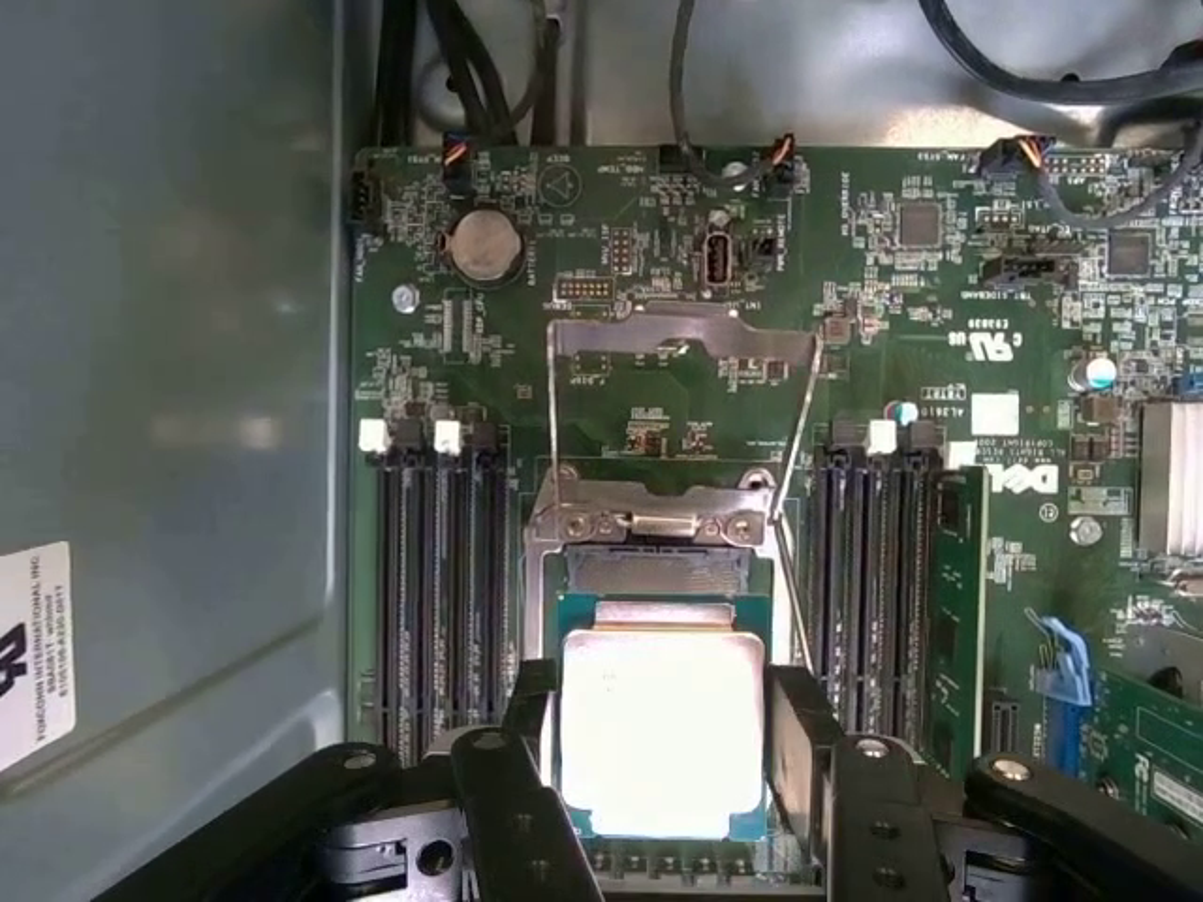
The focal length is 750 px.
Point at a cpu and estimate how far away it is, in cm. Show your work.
Pixel: (662, 686)
Edge pixels: (660, 839), (662, 632)
Apparent size = √((662 - 660)² + (839 - 632)²) = 207 px
Actual size ≈ 4.4 cm
Distance from the camera = focal length × actual size / apparent size = 750 × 4.4 / 207 = 15.9 cm
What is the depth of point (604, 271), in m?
0.212
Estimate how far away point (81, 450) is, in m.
0.115
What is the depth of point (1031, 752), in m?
0.211
